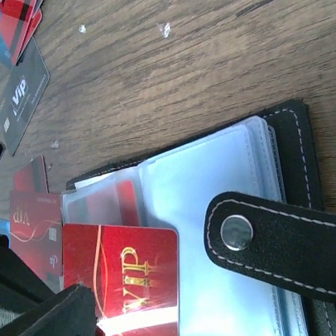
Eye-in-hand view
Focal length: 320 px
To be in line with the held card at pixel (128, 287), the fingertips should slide 38 millimetres to the left.
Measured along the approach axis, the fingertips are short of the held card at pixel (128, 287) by 35 millimetres.
